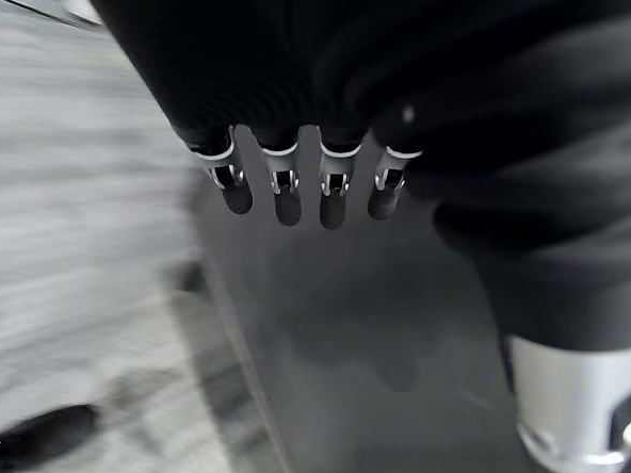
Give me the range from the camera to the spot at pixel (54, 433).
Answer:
44.5cm from the camera.
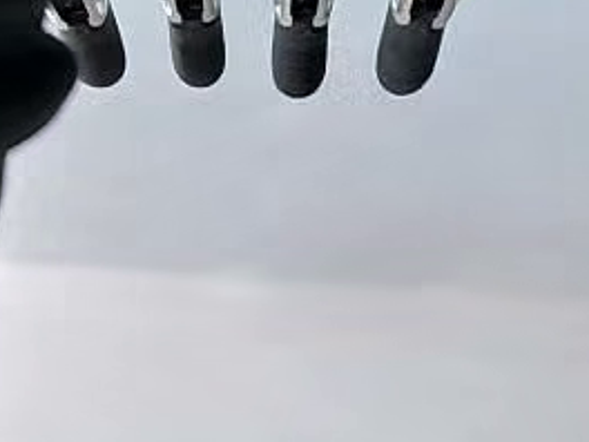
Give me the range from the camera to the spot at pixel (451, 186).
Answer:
114.1cm from the camera.
